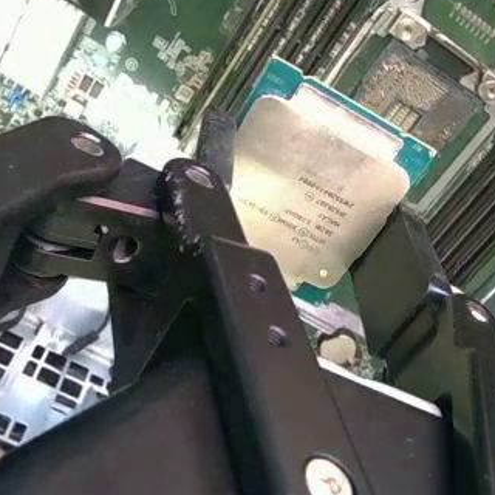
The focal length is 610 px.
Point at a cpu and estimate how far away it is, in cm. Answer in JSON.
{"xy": [317, 200], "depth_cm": 14.5}
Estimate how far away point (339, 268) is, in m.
0.154
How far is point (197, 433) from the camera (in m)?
0.068
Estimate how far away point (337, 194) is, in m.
0.144
